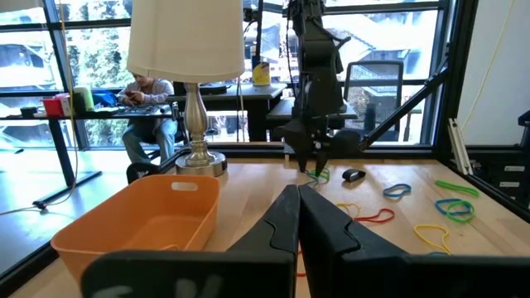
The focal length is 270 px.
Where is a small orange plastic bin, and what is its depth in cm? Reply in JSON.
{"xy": [157, 216], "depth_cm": 46.3}
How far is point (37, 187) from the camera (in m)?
3.012
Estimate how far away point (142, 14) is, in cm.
50.8
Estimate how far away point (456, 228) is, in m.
0.422
